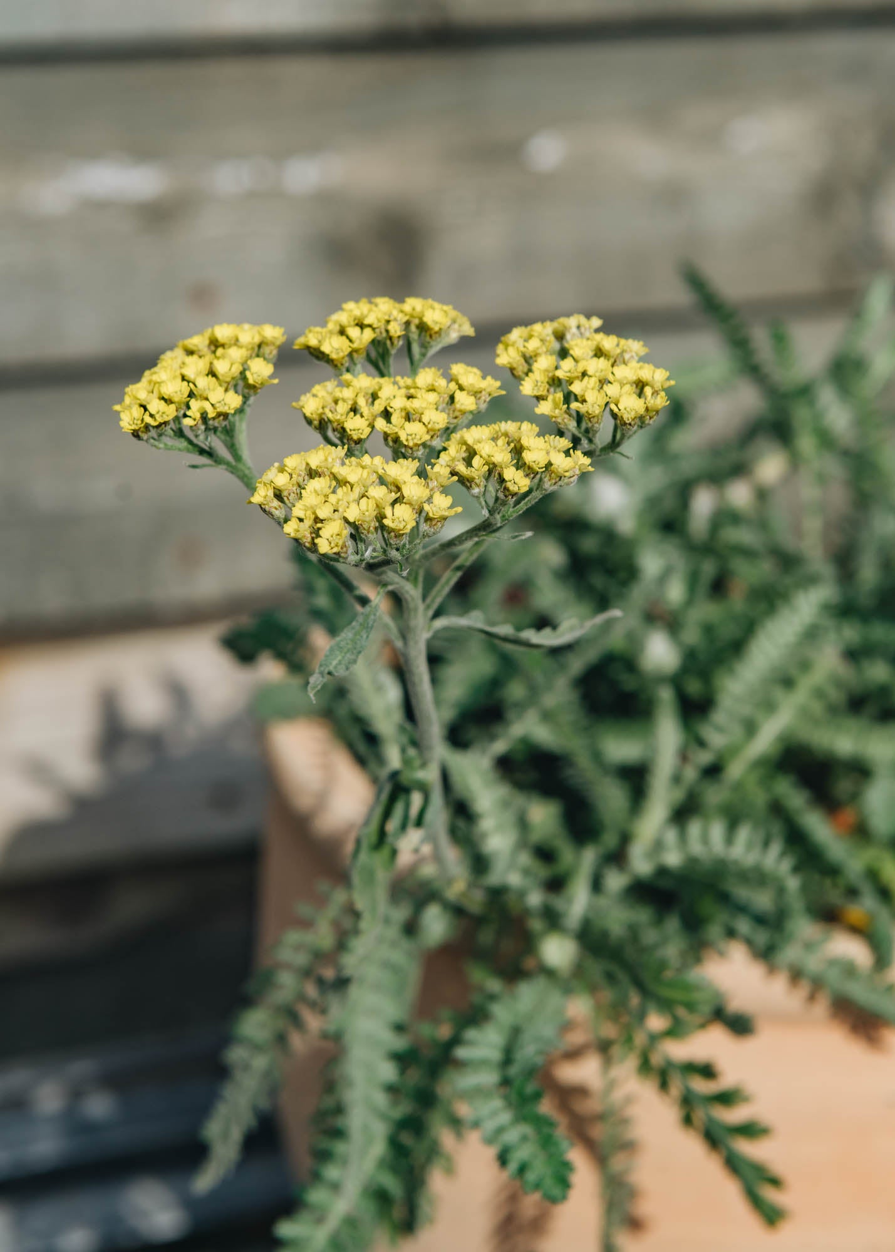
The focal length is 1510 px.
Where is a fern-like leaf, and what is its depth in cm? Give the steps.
Position in the image: (266, 1038)
Edges: (201, 1190), (331, 892)
Apparent span = √((331 - 201)² + (1190 - 892)²) = 325 px
Real span ≈ 5.1 cm
Depth = focal length × real span / apparent span = 1510 × 5.1 / 325 = 23.7 cm
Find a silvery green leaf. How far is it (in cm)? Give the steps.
Position in the image: (527, 633)
Edges: (434, 628), (619, 616)
Apparent span = √((619 - 434)² + (628 - 616)²) = 185 px
Real span ≈ 2.2 cm
Depth = focal length × real span / apparent span = 1510 × 2.2 / 185 = 18.0 cm
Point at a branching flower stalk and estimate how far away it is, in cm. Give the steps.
Position in the image: (423, 448)
Edges: (122, 423), (638, 428)
Apparent span = √((638 - 122)² + (428 - 423)²) = 516 px
Real span ≈ 5.9 cm
Depth = focal length × real span / apparent span = 1510 × 5.9 / 516 = 17.3 cm
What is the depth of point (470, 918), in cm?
25.2
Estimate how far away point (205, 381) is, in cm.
17.0
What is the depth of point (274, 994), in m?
0.239
